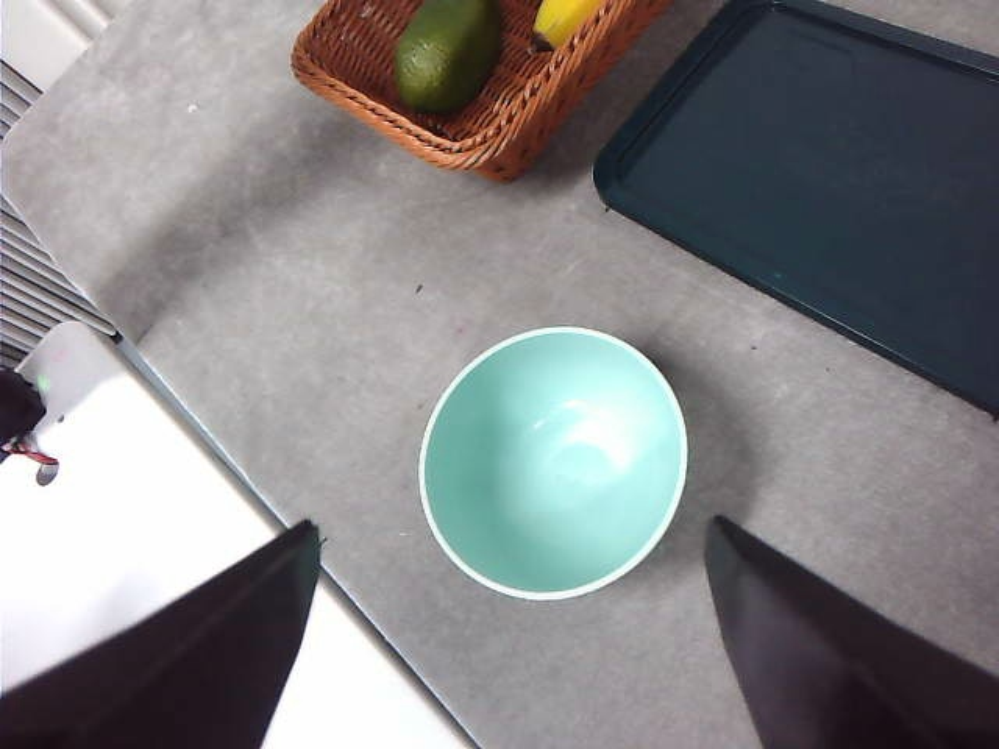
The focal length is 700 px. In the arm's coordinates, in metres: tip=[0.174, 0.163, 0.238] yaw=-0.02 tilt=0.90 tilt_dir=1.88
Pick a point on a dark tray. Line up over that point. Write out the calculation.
Dark tray: at (810, 173)
Going straight down, the gripper lands at: (695, 654)
Gap right in the image ≈ 0.084 m
Gap up in the image ≈ 0.229 m
Image right, in the arm's axes = (cos(yaw), sin(yaw)) = (cos(-0.02), sin(-0.02)) = (1.000, -0.020)
Image up, in the arm's axes = (-sin(yaw), cos(yaw)) = (0.020, 1.000)
Move = gap right * image right + gap up * image up = 0.084 * (1.000, -0.020) + 0.229 * (0.020, 1.000) = (0.089, 0.227) m
Goal = tip + move = (0.174, 0.163) + (0.089, 0.227) = (0.263, 0.390) m
Length of the move = sqrt(0.089^2 + 0.227^2) = 0.244 m
Lined up before the move (within 0.02 m)? 0.244 >= 0.02, so no
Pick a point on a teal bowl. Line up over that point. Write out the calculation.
Teal bowl: at (556, 462)
Going straight down, the gripper lands at: (695, 654)
Gap right in the image ≈ -0.058 m
Gap up in the image ≈ 0.090 m
Image right, in the arm's axes = (cos(yaw), sin(yaw)) = (cos(-0.02), sin(-0.02)) = (1.000, -0.020)
Image up, in the arm's axes = (-sin(yaw), cos(yaw)) = (0.020, 1.000)
Move = gap right * image right + gap up * image up = -0.058 * (1.000, -0.020) + 0.090 * (0.020, 1.000) = (-0.056, 0.091) m
Goal = tip + move = (0.174, 0.163) + (-0.056, 0.091) = (0.118, 0.254) m
Length of the move = sqrt((-0.056)^2 + 0.091^2) = 0.107 m
Lined up before the move (within 0.02 m)? 0.107 >= 0.02, so no
